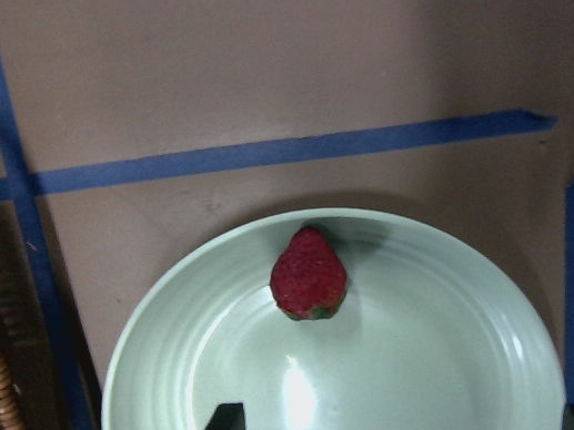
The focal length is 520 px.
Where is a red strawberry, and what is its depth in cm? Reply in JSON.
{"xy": [308, 278], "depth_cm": 19.7}
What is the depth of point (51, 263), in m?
0.229
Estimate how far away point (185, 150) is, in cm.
21.7
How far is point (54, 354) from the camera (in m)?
0.240
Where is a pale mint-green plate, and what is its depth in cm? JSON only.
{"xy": [414, 402], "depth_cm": 24.0}
